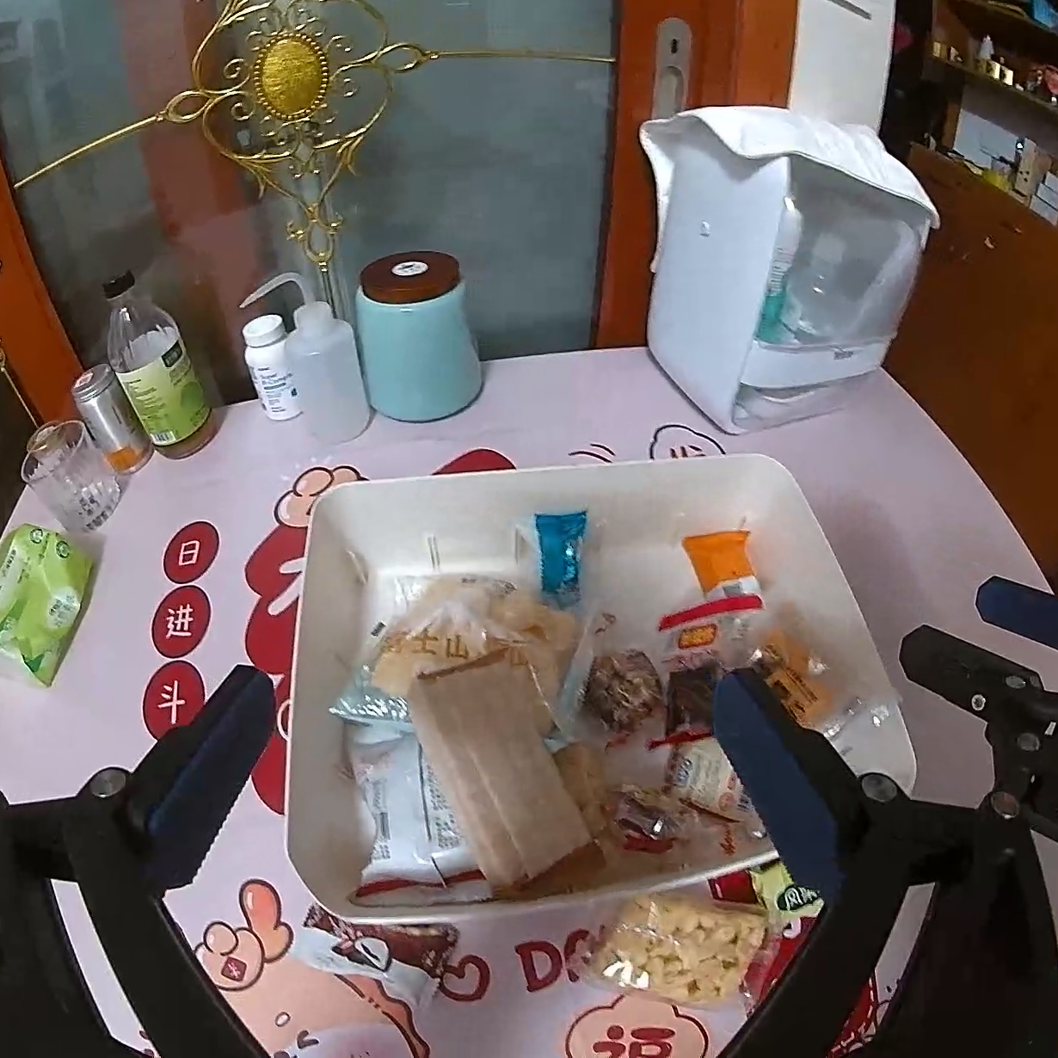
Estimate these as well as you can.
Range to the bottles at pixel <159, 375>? approx. 38.9 centimetres
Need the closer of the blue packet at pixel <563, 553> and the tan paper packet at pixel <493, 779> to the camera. the tan paper packet
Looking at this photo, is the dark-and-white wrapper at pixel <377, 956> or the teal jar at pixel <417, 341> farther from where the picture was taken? the teal jar
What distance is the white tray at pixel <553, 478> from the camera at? approx. 32.2 centimetres
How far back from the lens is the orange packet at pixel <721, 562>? approx. 34.8 centimetres
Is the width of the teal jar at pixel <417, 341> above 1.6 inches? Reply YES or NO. YES
